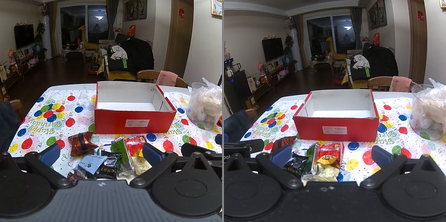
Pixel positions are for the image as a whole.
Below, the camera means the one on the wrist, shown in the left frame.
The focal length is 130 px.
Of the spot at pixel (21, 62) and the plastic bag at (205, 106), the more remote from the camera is the spot at pixel (21, 62).
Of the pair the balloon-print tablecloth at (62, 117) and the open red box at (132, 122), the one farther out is the balloon-print tablecloth.
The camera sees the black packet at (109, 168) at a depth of 315 mm.
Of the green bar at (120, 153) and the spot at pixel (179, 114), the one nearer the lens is the green bar at (120, 153).
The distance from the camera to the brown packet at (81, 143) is 351 mm.
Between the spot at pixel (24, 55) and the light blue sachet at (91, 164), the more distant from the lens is the spot at pixel (24, 55).
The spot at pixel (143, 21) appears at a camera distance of 2214 mm.
